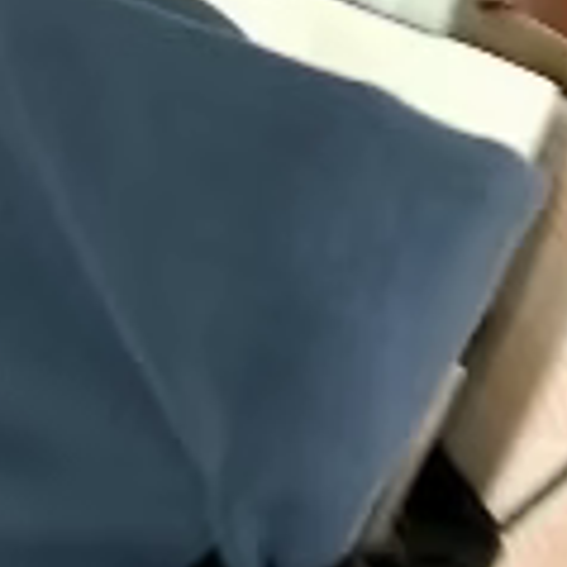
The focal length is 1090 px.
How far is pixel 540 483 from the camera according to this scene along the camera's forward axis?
0.446 m

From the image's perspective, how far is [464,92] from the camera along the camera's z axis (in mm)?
391

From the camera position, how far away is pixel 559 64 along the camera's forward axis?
1.321 feet

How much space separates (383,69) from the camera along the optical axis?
0.381 meters

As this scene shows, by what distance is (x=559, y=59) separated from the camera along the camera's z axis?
402mm

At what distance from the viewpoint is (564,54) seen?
40.3 centimetres

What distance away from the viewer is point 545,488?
0.448m
